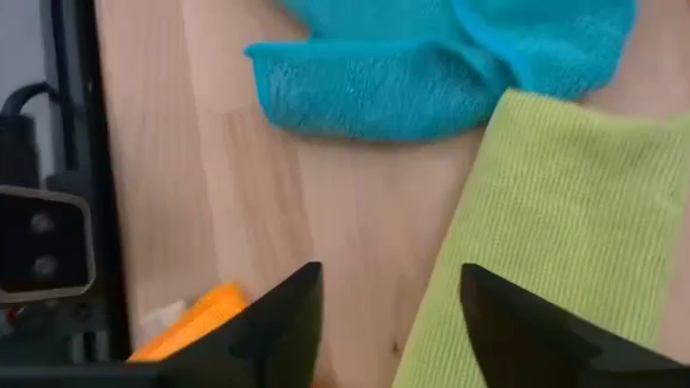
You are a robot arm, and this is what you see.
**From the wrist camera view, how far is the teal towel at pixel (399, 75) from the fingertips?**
around 10.3 cm

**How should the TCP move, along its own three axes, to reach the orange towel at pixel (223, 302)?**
left 7.4 cm, down 4.5 cm, forward 5.6 cm

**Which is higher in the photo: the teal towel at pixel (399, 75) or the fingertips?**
the teal towel at pixel (399, 75)

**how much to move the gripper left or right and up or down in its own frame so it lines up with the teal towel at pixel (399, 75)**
right 0.6 cm, up 5.3 cm

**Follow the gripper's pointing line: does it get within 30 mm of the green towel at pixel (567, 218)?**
no

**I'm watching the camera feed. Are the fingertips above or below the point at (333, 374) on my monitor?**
above

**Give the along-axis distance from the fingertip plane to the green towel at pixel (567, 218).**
around 3.8 cm

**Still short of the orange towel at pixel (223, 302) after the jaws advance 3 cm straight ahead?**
yes

